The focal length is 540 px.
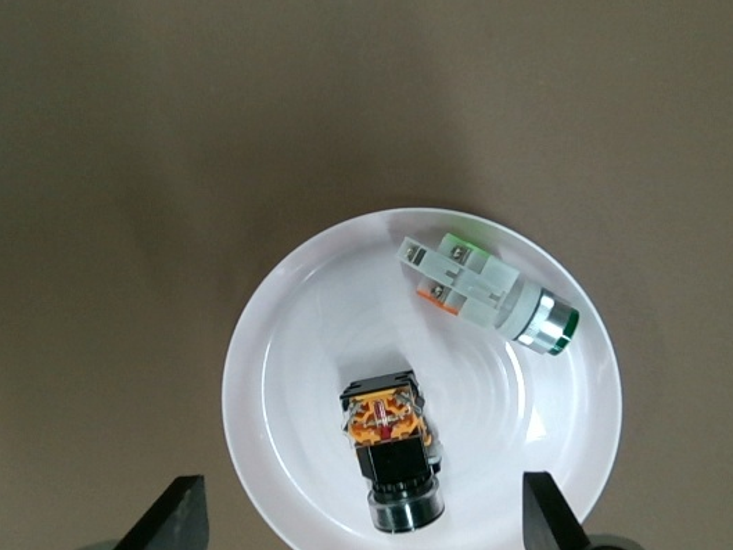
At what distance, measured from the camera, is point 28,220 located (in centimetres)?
28.4

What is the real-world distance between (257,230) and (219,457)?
0.12 m

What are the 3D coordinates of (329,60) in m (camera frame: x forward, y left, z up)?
(0.258, 0.018, 0.102)

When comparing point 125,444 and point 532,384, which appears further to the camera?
point 125,444

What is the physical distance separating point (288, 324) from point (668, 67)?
21.4 centimetres

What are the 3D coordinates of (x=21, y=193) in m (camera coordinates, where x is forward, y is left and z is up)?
(0.284, 0.176, 0.042)

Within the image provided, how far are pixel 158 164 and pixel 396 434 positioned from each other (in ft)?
0.57

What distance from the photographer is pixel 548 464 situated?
0.25m

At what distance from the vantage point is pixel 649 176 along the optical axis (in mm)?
242

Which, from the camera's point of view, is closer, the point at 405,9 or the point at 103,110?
the point at 405,9

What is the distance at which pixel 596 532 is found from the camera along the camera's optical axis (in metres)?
0.26

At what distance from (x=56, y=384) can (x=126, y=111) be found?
14.6 cm

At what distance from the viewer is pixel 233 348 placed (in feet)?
0.85

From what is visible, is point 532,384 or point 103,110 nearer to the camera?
point 532,384

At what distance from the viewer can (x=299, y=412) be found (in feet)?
0.88

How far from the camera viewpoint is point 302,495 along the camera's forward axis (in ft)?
0.88

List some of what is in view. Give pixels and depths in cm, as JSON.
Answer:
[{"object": "switch", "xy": [392, 449], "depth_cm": 23.5}]

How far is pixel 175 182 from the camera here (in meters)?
0.27
